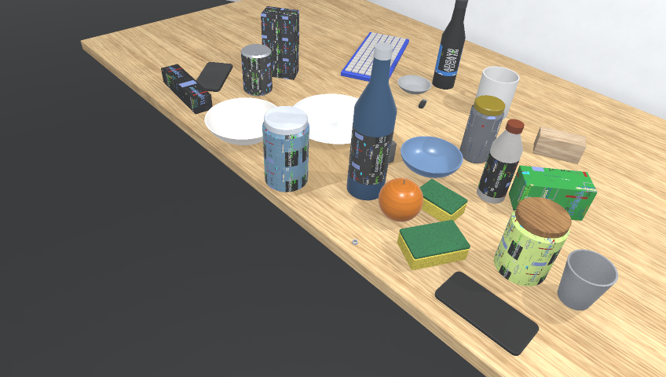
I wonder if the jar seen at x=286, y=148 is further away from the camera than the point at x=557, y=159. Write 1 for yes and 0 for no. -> 0
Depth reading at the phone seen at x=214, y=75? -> 127.5 cm
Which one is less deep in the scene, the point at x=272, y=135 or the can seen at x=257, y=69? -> the point at x=272, y=135
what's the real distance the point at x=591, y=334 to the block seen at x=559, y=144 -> 46.7 cm
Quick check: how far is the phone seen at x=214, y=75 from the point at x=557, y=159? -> 87.3 cm
